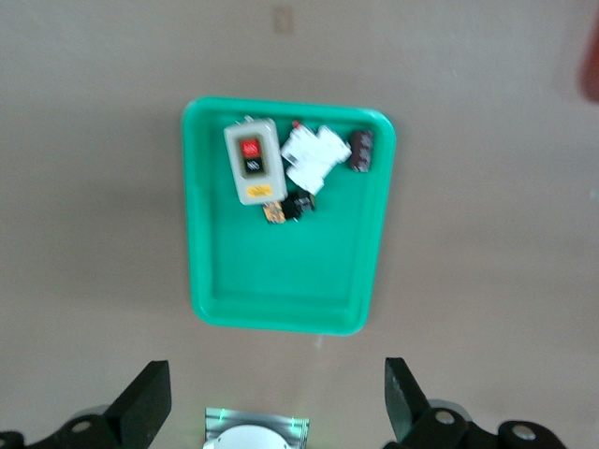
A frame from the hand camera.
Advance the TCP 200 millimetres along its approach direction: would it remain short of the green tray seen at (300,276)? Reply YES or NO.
YES.
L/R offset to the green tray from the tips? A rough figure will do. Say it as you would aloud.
Right seven millimetres.
